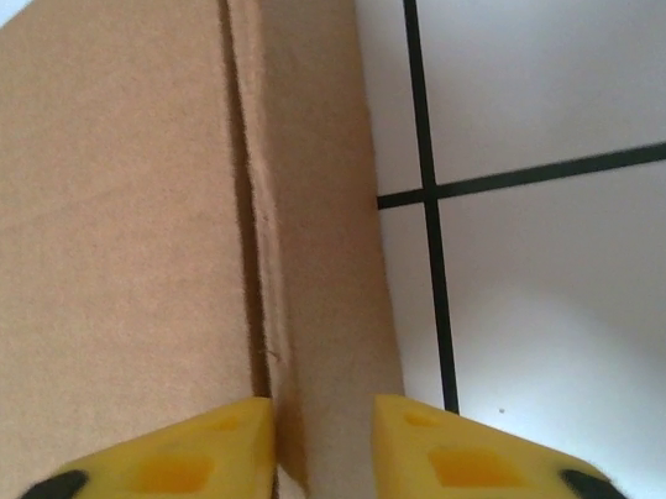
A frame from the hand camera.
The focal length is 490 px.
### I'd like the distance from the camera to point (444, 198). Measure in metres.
It's about 0.130 metres away.

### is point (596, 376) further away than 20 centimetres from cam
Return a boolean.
False

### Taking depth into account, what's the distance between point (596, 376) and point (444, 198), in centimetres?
About 5.4 centimetres, straight-line.

